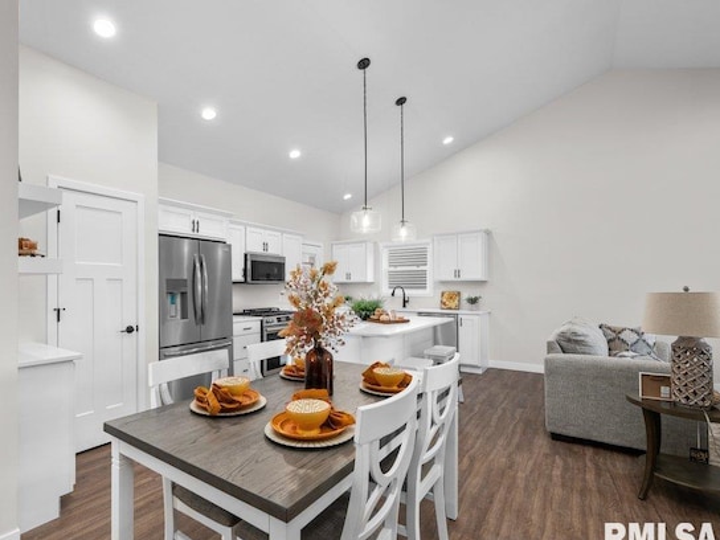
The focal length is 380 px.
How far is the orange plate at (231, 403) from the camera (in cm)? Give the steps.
Edges: (192, 401), (262, 405)
True size ≈ 29.9 cm
Apparent size = √((262 − 192)² + (405 − 401)²) = 70 px
Depth = focal length × true size / apparent size = 380 × 29.9 / 70 = 162.3 cm
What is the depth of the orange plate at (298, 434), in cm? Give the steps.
Edges: (269, 423), (354, 422)
True size ≈ 28.7 cm
Apparent size = √((354 − 269)² + (423 − 422)²) = 85 px
Depth = focal length × true size / apparent size = 380 × 28.7 / 85 = 128.3 cm
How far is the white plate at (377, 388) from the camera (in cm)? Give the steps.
Edges: (360, 385), (399, 391)
True size ≈ 18.9 cm
Apparent size = √((399 − 360)² + (391 − 385)²) = 39 px
Depth = focal length × true size / apparent size = 380 × 18.9 / 39 = 184.2 cm
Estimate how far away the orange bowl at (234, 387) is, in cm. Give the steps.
Edges: (213, 385), (250, 385)
True size ≈ 16.1 cm
Apparent size = 250 − 213 = 37 px
Depth = focal length × true size / apparent size = 380 × 16.1 / 37 = 165.4 cm
